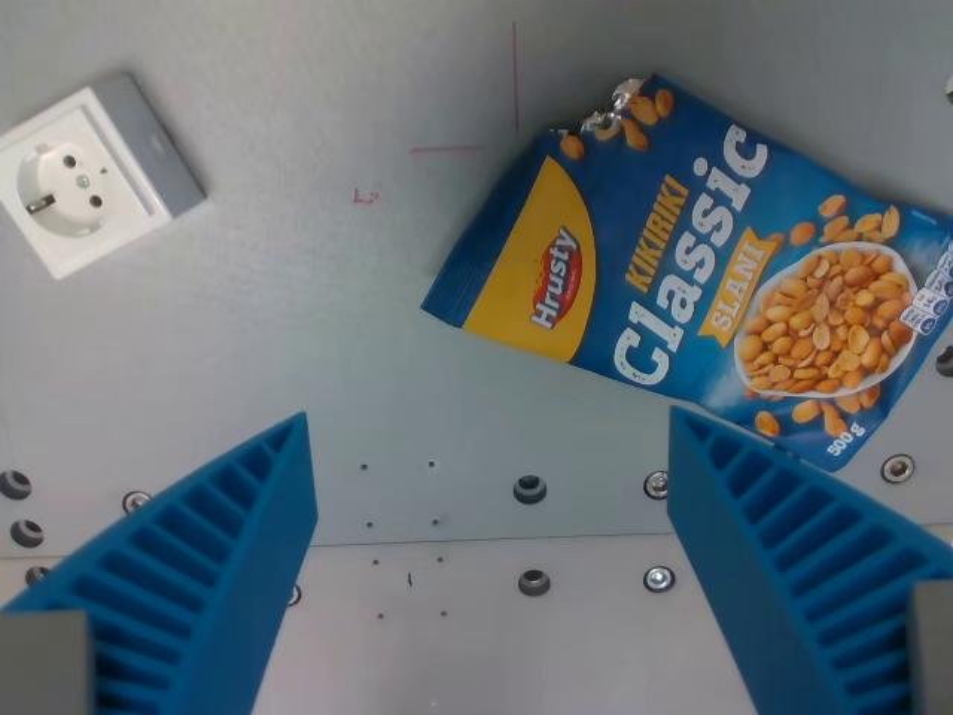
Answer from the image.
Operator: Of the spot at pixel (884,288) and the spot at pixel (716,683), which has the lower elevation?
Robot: The spot at pixel (716,683) is lower.
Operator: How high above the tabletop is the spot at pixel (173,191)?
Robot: It's 3 centimeters up.
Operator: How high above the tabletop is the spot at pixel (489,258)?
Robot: It's 4 centimeters up.
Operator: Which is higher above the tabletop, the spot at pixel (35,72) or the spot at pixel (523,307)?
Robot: It's the spot at pixel (523,307).
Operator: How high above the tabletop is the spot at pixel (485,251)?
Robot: It's 3 centimeters up.
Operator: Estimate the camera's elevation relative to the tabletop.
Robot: The camera is at 42 centimeters.
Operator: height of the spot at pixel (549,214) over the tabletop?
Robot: Its height is 3 centimeters.
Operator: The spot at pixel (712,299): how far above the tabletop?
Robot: Its height is 3 centimeters.
